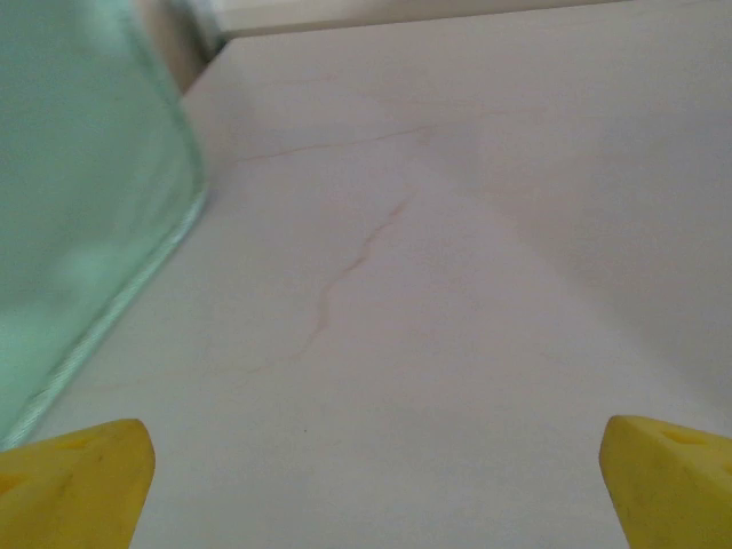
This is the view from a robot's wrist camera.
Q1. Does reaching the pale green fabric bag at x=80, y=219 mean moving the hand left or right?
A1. Left

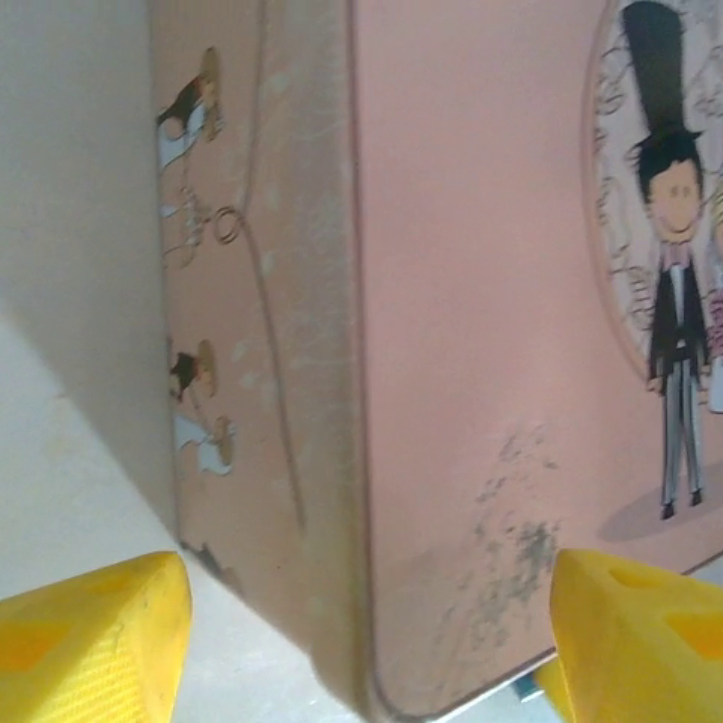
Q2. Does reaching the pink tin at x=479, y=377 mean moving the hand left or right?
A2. Right

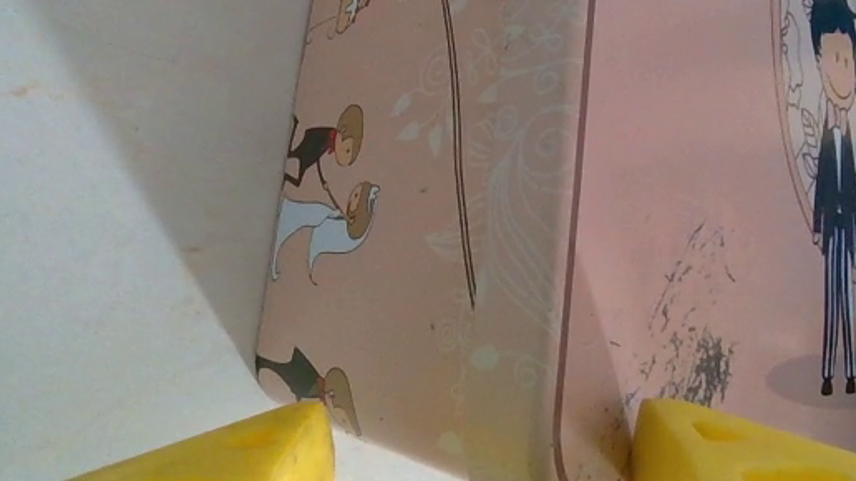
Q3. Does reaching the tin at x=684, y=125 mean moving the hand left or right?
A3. Right

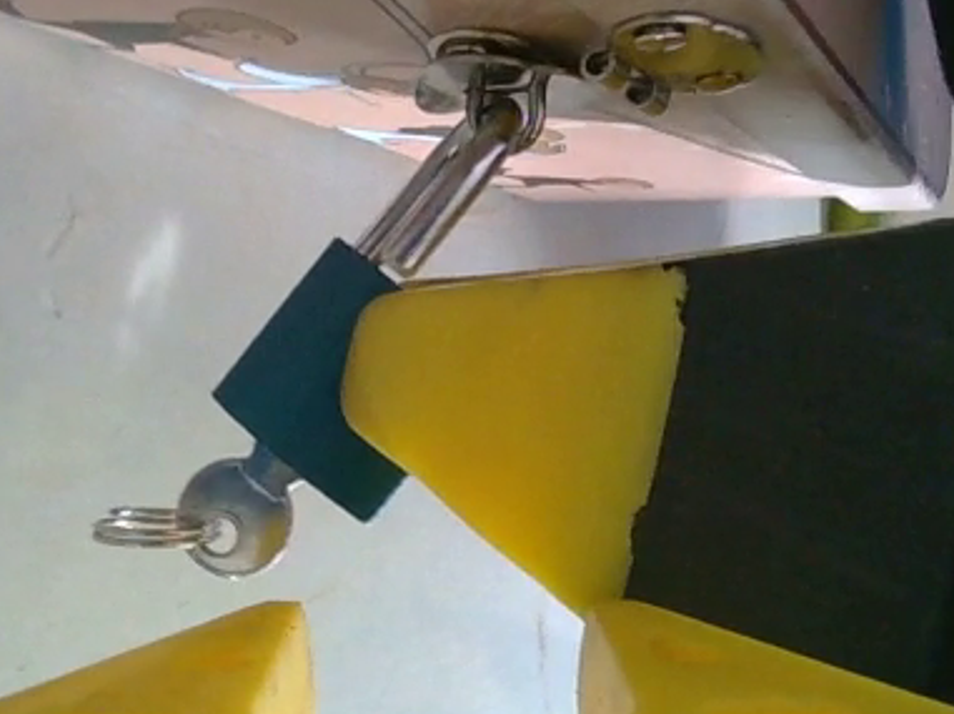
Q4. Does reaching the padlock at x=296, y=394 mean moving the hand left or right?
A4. Left

